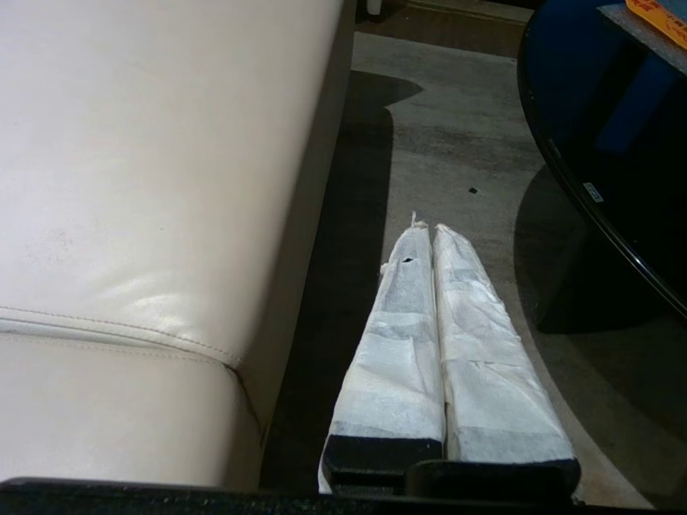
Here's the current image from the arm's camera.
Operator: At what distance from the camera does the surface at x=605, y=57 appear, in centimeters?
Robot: 57.3 centimeters
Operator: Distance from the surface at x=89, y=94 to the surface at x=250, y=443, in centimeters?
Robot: 34.9 centimeters
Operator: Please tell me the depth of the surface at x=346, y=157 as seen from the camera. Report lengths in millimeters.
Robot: 1069 millimeters
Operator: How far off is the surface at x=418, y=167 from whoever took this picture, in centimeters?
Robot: 106.3 centimeters
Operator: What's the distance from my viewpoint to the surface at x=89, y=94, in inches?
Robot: 17.8 inches
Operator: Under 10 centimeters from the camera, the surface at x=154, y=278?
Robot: no
